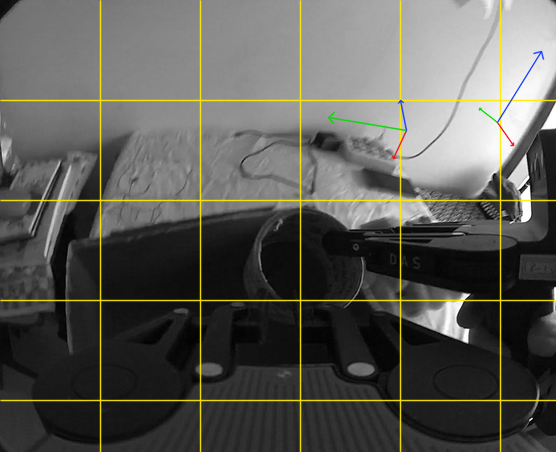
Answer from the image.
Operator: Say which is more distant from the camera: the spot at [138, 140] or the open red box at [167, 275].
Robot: The spot at [138, 140], I'd say.
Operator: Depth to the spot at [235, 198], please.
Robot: About 18.5 inches.
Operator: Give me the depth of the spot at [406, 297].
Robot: Estimated at 13.0 inches.
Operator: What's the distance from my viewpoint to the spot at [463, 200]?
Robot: Close to 39.5 inches.
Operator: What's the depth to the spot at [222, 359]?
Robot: 2.5 inches, roughly.
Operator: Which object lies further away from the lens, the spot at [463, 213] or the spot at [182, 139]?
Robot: Farther: the spot at [463, 213]
